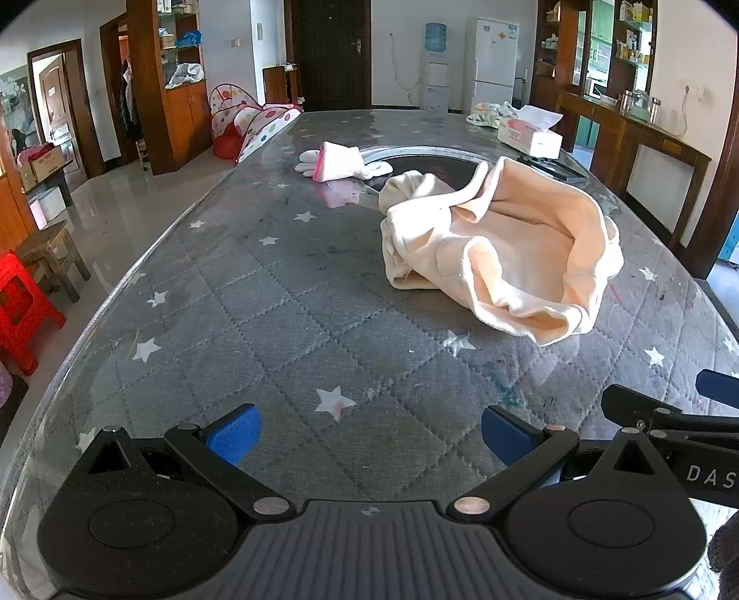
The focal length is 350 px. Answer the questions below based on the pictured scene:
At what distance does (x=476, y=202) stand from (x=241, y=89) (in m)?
3.682

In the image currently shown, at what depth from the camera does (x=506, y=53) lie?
2.690 metres

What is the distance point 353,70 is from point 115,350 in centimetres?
452.7

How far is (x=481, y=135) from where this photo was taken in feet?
2.243

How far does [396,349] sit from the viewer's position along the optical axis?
231 millimetres

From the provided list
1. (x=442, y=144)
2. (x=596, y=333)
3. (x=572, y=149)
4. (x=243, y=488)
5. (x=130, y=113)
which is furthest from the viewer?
(x=572, y=149)

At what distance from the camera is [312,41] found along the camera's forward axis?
314.6 centimetres

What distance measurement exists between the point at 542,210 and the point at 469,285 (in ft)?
0.585

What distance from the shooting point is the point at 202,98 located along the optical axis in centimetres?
268.0

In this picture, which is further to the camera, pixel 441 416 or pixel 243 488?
pixel 441 416

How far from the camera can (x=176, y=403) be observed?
0.197m

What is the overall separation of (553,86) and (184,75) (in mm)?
4010

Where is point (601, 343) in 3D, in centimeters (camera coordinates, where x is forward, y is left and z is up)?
(23.2, -18.4, -1.6)

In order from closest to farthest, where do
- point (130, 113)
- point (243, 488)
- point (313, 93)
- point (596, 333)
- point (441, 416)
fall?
point (243, 488), point (441, 416), point (596, 333), point (130, 113), point (313, 93)

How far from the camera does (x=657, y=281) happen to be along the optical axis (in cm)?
29.5

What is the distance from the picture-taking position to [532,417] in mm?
190

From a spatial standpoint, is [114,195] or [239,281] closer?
[239,281]

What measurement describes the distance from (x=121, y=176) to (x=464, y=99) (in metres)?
4.122

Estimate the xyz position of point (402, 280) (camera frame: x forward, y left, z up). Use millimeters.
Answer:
(268, -23, 34)

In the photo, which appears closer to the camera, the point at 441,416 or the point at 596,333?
the point at 441,416

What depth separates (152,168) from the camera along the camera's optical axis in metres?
2.585

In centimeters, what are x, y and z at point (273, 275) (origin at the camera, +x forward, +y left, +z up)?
(29.2, 8.8, 4.3)

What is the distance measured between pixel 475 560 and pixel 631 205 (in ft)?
9.569
